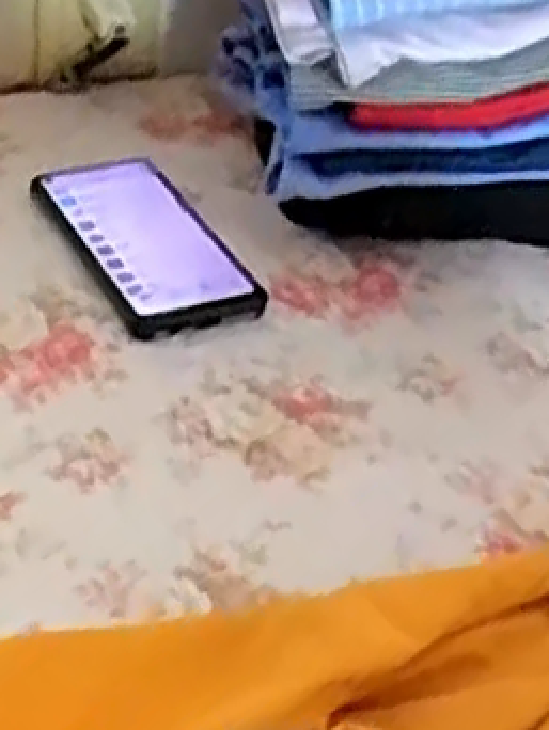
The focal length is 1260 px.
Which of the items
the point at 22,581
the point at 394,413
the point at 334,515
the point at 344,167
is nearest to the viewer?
the point at 22,581

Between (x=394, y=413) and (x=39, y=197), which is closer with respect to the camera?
(x=394, y=413)

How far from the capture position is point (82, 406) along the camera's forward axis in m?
0.592

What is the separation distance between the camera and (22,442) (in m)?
0.567

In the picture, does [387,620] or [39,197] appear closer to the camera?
[387,620]

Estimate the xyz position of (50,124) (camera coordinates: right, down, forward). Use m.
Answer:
(-0.144, -0.153, 0.808)

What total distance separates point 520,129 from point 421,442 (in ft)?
0.661

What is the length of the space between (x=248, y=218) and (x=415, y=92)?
0.390 ft

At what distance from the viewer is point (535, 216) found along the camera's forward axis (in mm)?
749

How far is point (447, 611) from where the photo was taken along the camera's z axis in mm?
481

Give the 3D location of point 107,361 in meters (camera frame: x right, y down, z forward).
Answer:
(-0.082, -0.001, 0.618)

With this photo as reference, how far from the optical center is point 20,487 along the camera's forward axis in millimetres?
544

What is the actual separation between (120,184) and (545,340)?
0.832 ft

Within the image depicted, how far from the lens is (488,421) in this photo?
62.1 cm

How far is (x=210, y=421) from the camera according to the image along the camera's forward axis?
59.3 centimetres

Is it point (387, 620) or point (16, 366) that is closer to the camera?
point (387, 620)

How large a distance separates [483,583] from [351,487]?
0.090 meters

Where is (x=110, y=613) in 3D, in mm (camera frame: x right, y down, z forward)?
(-66, 100, 497)

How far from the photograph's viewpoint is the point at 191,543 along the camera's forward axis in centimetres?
53.3

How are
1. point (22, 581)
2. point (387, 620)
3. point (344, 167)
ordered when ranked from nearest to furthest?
point (387, 620) < point (22, 581) < point (344, 167)

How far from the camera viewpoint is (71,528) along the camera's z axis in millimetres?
529

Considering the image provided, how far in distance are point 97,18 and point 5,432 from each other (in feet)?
1.142

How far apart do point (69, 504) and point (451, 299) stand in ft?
0.849
